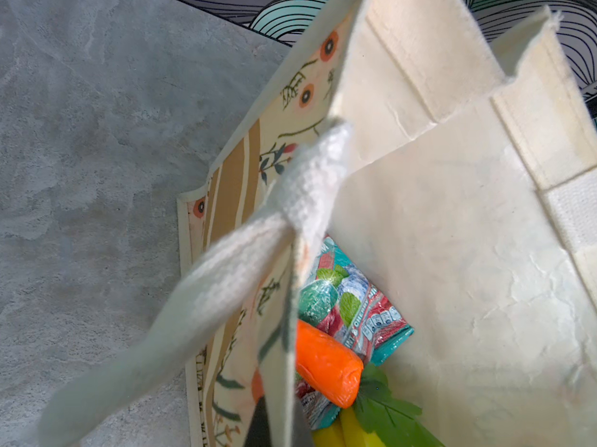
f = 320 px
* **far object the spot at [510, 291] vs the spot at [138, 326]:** spot at [138, 326]
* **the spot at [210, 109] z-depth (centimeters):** 41.9
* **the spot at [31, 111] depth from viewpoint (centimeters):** 31.0
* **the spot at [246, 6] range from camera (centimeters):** 49.8
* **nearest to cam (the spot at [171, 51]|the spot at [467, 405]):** spot at [467, 405]
